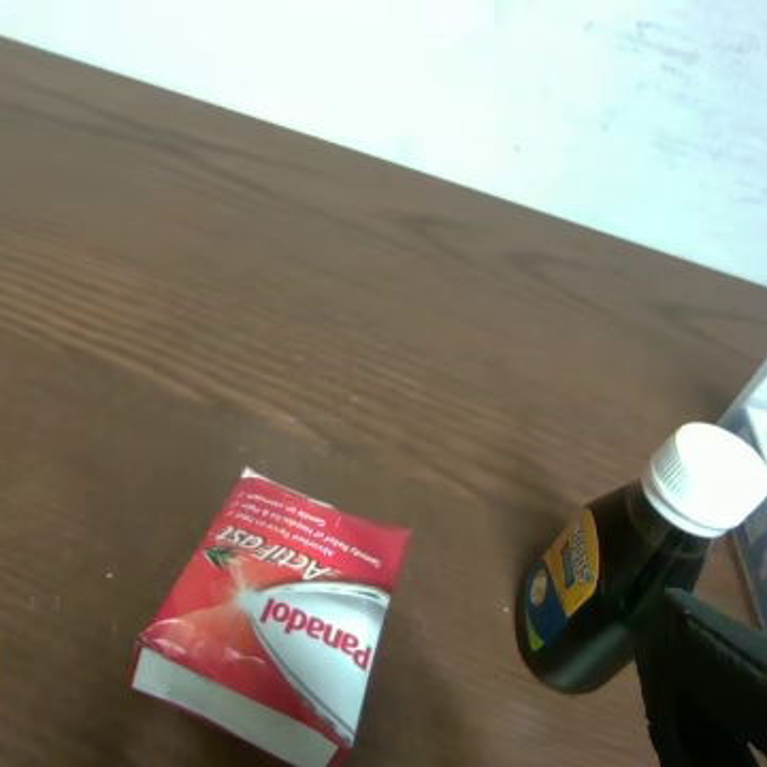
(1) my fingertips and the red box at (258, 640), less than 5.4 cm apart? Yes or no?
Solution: No
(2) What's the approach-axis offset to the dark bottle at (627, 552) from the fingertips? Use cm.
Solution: 10.6 cm
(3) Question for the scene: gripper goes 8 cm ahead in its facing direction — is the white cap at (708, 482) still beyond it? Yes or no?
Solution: Yes
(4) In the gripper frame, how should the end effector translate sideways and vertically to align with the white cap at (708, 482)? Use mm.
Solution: Right: 122 mm; down: 43 mm
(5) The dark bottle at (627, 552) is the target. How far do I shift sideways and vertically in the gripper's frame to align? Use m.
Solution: Right: 0.108 m; down: 0.075 m
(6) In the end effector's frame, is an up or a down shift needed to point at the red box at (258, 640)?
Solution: Down
